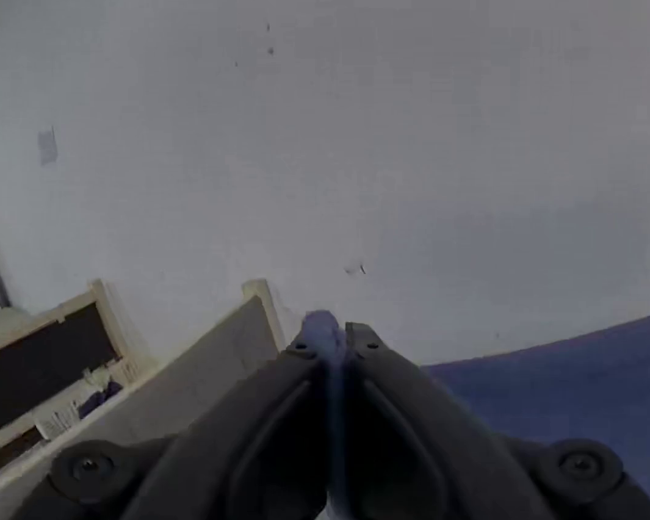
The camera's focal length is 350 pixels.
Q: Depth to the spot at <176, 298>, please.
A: 114.9 cm
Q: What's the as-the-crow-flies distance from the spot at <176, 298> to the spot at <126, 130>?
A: 59.8 cm
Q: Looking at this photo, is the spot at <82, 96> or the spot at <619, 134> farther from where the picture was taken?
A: The spot at <82, 96>
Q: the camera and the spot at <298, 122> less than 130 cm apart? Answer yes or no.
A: Yes
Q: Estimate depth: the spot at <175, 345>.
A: 125.4 cm
